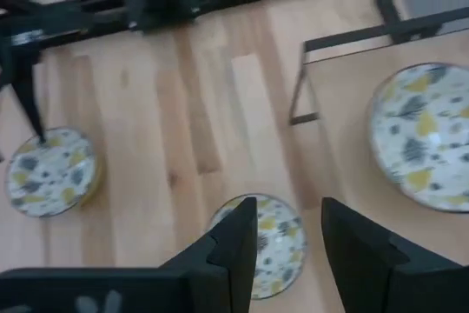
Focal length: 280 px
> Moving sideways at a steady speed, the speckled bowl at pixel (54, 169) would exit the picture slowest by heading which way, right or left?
Right
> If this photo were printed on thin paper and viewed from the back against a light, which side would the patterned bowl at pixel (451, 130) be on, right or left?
Left
